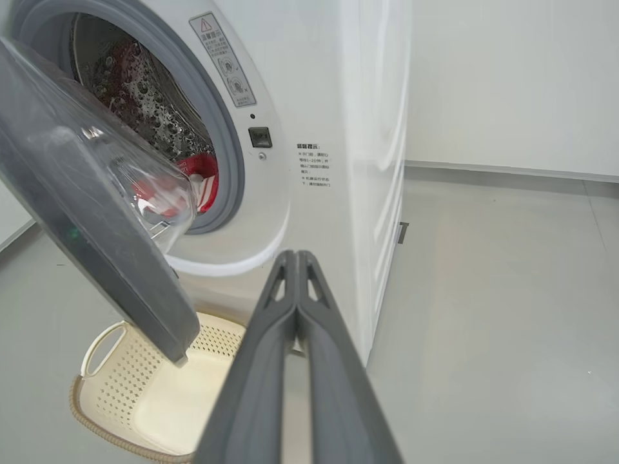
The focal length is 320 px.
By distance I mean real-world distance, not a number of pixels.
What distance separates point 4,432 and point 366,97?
905mm

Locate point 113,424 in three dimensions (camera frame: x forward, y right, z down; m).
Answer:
(0.492, -0.334, 0.327)

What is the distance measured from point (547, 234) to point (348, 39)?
2.723ft

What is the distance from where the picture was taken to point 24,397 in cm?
61.9

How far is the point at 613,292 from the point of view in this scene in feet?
2.28

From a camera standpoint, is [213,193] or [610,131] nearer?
[213,193]

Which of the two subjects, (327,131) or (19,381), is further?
(19,381)

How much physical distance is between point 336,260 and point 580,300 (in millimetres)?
613

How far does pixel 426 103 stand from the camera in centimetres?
86.0

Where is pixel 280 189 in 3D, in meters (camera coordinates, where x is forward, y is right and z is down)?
(0.376, -0.035, -0.049)

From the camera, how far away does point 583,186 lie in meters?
0.96

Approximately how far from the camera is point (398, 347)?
0.65 metres

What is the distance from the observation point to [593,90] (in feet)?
2.42

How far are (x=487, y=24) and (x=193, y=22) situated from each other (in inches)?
27.08

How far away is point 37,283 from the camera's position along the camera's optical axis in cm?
89.2

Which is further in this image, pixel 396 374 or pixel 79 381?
pixel 396 374

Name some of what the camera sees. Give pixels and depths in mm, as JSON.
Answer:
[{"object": "perforated drum", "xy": [142, 96], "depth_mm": 581}, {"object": "clothes", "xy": [200, 171], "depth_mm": 558}, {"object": "grey gasket", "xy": [231, 160], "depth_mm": 370}]

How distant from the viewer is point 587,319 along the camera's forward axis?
655 millimetres
